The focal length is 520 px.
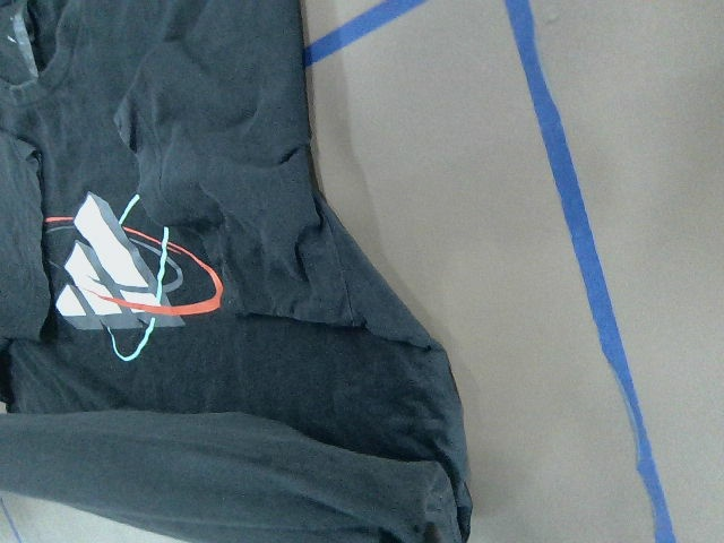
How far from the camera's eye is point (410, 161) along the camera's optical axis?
275 mm

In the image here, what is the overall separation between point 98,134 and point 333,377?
247mm

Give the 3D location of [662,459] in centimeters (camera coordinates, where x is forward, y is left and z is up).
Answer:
(25.6, -14.7, -9.3)

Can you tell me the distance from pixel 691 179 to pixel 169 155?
0.303 metres

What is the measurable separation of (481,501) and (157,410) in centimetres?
27.8

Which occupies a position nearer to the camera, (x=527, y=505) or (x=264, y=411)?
(x=527, y=505)

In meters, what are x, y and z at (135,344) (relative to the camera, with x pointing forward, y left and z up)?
(0.432, 0.188, -0.062)

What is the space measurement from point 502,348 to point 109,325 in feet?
1.089

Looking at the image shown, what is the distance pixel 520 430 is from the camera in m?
0.289

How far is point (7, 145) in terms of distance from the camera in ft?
1.450

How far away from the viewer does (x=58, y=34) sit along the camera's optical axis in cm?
37.4

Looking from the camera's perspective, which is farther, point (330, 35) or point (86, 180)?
point (86, 180)

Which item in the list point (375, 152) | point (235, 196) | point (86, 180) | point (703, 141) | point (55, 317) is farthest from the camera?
point (55, 317)

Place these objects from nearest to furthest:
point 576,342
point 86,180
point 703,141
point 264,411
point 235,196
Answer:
1. point 703,141
2. point 576,342
3. point 235,196
4. point 264,411
5. point 86,180

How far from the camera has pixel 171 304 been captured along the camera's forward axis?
1.301ft

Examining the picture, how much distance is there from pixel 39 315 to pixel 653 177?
513 mm

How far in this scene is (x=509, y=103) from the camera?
0.798ft

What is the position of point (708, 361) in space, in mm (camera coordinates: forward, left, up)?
(233, -155, -41)

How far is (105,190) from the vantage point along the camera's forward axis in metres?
0.396

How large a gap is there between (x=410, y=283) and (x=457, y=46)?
0.408ft

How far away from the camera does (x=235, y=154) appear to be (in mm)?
324

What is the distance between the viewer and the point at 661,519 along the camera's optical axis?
265 mm

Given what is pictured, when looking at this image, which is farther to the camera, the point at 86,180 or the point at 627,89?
the point at 86,180
